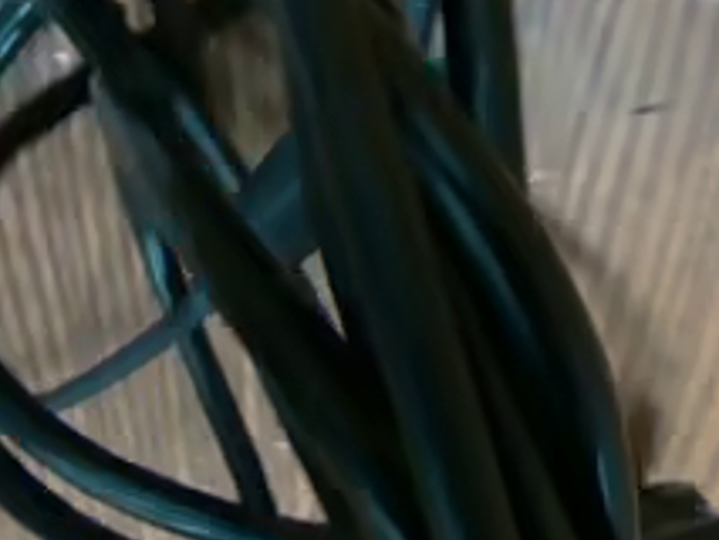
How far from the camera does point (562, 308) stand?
86mm

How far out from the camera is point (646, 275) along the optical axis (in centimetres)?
20.8

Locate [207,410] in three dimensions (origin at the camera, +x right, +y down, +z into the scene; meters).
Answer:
(-0.026, 0.025, 0.206)

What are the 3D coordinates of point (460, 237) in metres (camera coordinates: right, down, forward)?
(0.008, -0.002, 0.085)

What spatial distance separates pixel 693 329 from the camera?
221 millimetres

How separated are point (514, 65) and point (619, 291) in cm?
6.7

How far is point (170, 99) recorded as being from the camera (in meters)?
0.144

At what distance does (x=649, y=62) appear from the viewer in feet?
0.576

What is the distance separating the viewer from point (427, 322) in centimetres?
7.9

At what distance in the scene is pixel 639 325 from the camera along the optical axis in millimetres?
218

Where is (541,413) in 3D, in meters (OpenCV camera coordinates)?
(0.014, 0.011, 0.083)

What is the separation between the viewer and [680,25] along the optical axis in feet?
0.562

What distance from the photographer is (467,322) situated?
0.084 m

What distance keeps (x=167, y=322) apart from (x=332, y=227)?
11.6cm
